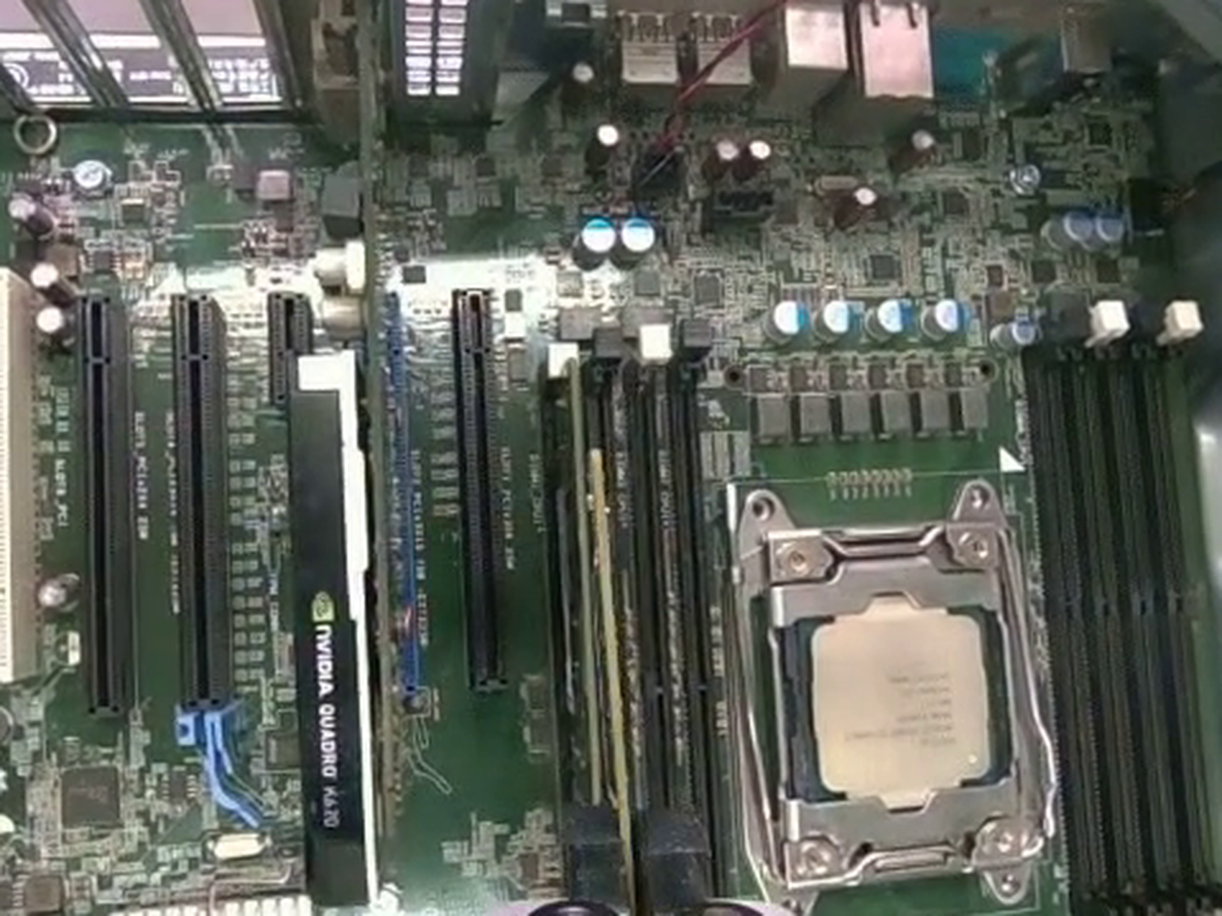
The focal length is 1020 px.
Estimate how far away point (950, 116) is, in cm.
26.0
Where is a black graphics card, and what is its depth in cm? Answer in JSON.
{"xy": [332, 657], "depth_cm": 15.9}
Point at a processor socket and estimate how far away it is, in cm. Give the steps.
Pixel: (901, 710)
Edges: (889, 530), (893, 879)
Apparent size = sqrt((893 - 889)^2 + (879 - 530)^2) = 349 px
True size ≈ 8.2 cm
Depth = focal length * true size / apparent size = 1020 * 8.2 / 349 = 24.0 cm
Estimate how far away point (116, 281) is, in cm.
22.6
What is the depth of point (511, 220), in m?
0.24
